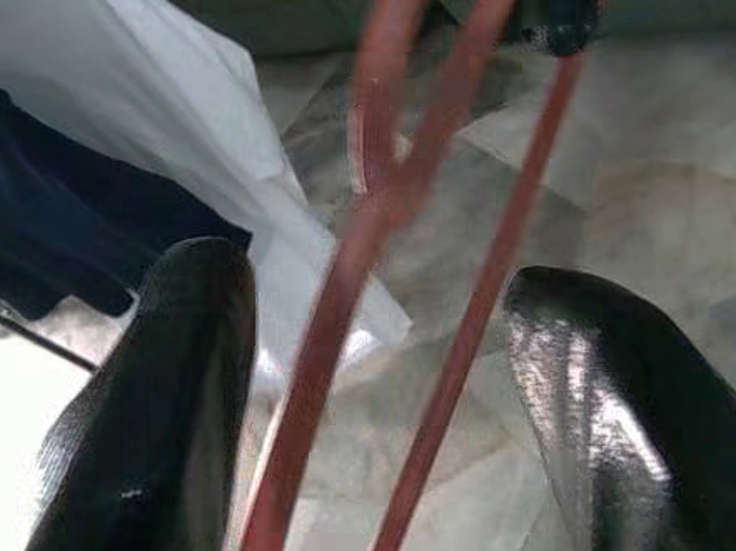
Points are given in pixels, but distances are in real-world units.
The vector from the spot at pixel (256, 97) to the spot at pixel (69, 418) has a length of 24.7 inches.
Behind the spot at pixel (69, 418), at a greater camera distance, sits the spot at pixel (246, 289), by 1.0 inches.
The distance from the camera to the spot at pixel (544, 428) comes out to 3.4 inches.
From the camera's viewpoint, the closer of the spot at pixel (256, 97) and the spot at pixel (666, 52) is the spot at pixel (256, 97).
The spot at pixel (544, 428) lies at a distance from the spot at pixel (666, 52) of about 42.4 inches.
